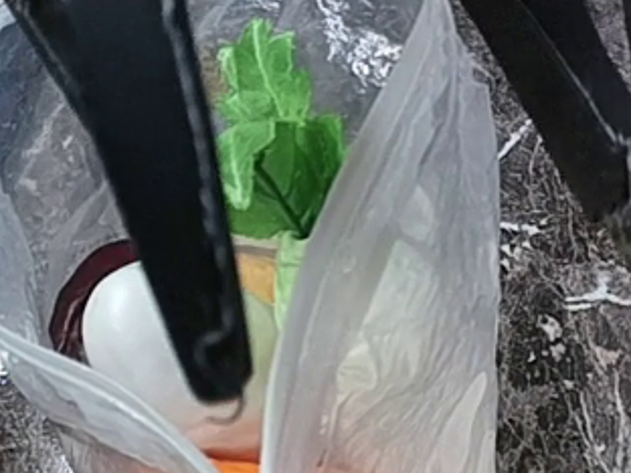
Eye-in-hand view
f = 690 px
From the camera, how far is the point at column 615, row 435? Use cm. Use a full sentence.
Measured from the camera, the point at column 615, row 435 is 33.4 cm away.
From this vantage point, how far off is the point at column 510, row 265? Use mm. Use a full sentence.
Measured from the camera, the point at column 510, row 265 is 394 mm away.
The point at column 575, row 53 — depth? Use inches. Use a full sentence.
Seen from the camera, the point at column 575, row 53 lies at a depth of 3.0 in.
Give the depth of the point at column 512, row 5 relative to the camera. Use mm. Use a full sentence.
From where the picture was taken, the point at column 512, row 5 is about 83 mm away.
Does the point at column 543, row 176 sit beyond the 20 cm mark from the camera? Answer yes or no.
Yes
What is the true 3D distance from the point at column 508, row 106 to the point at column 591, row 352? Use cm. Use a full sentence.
In the real scene, the point at column 508, row 106 and the point at column 591, row 352 are separated by 19.0 cm, point to point.
